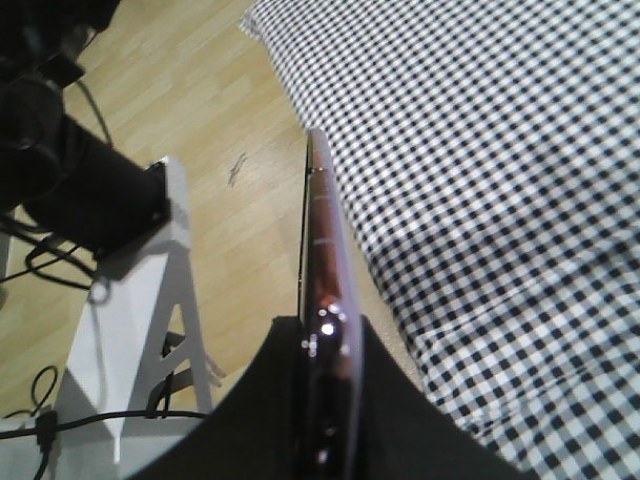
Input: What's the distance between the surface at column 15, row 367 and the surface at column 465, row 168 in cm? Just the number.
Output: 181.1
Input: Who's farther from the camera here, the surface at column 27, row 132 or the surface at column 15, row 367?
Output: surface at column 15, row 367
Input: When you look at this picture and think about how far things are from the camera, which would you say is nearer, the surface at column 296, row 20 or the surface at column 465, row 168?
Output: surface at column 465, row 168
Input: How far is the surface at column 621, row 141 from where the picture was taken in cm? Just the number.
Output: 57.8
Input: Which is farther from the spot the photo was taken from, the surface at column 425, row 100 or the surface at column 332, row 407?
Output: surface at column 425, row 100
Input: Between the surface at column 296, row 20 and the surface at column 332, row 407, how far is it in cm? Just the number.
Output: 104.3
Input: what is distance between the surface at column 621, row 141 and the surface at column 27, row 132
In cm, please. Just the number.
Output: 58.1
